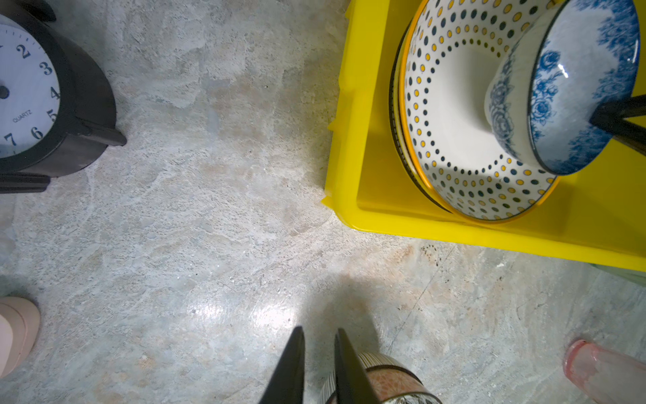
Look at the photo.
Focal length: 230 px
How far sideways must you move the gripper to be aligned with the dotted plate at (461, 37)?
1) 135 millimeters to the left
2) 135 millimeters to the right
2

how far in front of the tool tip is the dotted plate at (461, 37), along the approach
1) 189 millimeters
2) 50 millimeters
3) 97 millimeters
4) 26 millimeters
1

